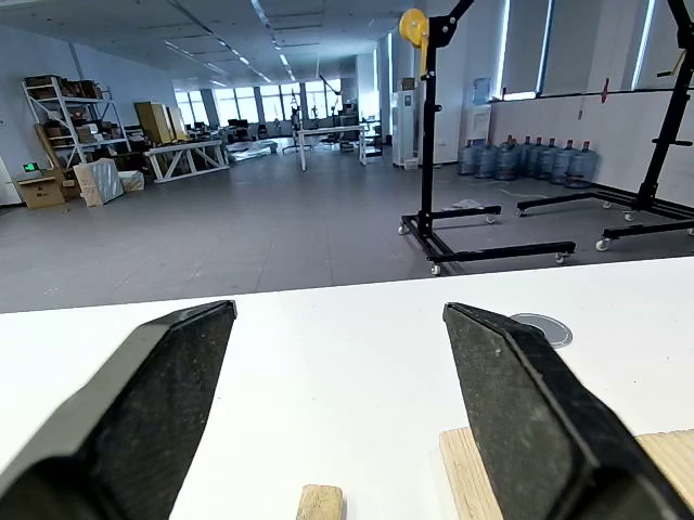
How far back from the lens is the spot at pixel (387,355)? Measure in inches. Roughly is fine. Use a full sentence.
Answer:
The spot at pixel (387,355) is at a depth of 12 in.
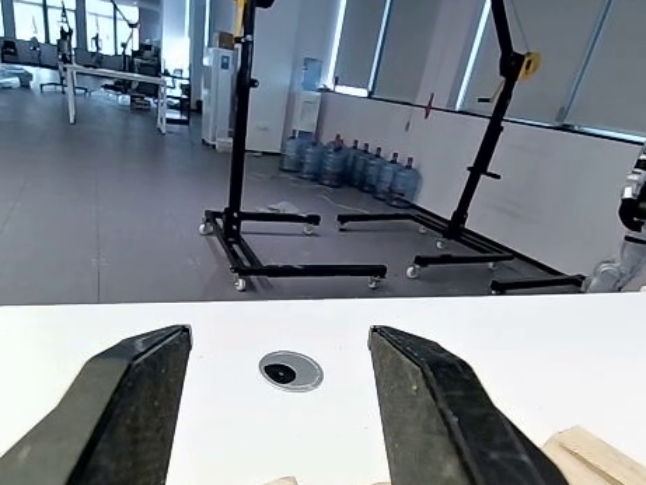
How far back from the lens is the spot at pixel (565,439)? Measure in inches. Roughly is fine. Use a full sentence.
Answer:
The spot at pixel (565,439) is at a depth of 13 in.
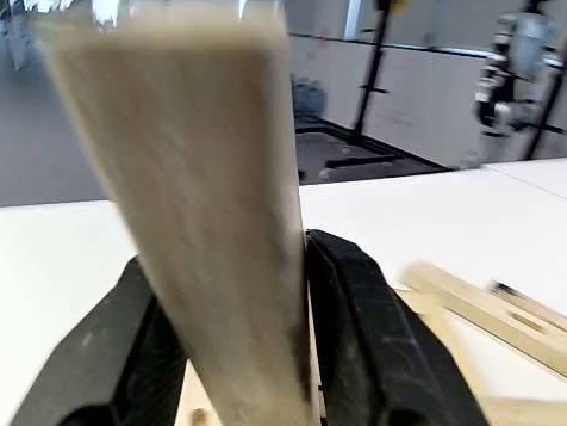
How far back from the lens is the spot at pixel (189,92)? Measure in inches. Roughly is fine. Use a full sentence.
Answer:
The spot at pixel (189,92) is at a depth of 2 in.
